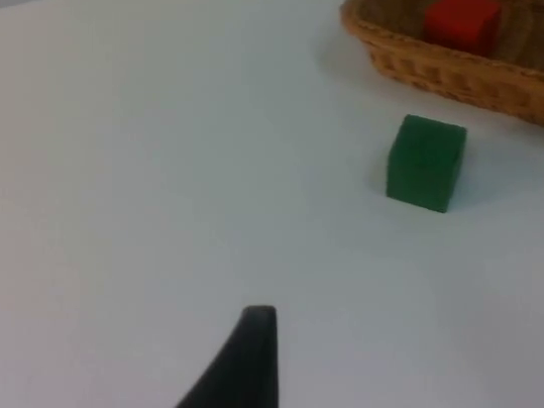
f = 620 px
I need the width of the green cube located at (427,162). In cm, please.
about 5.1 centimetres
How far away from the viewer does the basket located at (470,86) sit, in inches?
about 20.7 inches
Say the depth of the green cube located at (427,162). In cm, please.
about 45.2 centimetres
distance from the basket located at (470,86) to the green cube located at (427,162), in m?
about 0.111 metres
